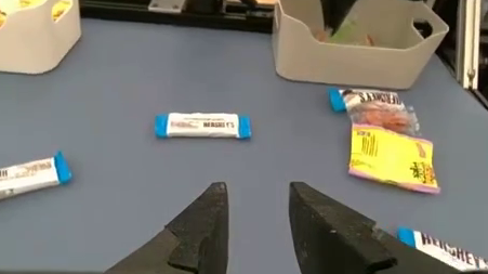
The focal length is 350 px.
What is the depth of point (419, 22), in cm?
46.2
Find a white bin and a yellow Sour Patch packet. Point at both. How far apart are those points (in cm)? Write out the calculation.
White bin: at (25, 47), depth ≈ 38.3 cm
Yellow Sour Patch packet: at (391, 159), depth ≈ 32.6 cm
Difference across the image ≈ 39.4 cm
Depth difference = 38.3 - 32.6 = 5.7 cm
Distance = √(difference across the image² + depth difference²) = √(39.4² + 5.7²) = 39.8 cm
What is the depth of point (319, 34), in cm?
50.2
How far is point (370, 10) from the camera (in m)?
0.49
